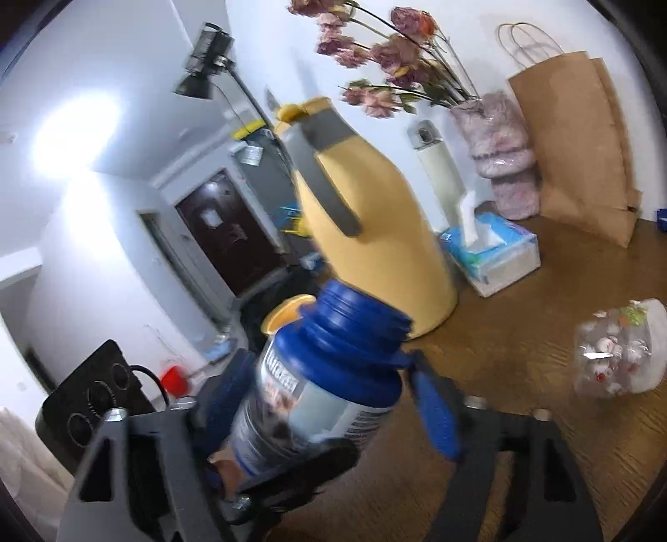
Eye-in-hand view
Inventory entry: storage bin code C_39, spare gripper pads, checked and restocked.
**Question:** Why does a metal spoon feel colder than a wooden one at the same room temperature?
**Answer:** Metal conducts heat away from your hand faster than wood does.

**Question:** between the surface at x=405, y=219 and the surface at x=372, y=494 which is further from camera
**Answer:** the surface at x=405, y=219

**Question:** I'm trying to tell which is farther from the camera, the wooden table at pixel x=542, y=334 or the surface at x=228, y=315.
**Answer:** the surface at x=228, y=315

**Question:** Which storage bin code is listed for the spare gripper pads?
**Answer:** Bin code C_39

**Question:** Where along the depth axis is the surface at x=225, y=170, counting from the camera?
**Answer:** 336.2 centimetres

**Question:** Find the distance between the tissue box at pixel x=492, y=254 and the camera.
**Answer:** 26.3 centimetres

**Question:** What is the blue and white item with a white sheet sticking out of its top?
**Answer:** It is a box of tissues.

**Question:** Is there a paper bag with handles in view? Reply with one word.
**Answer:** Yes

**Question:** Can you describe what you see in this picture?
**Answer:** A gripper is holding a blue-topped container over a brown wooden surface, with a yellow jug, a tissue box, flowers in a vase and a paper bag nearby.

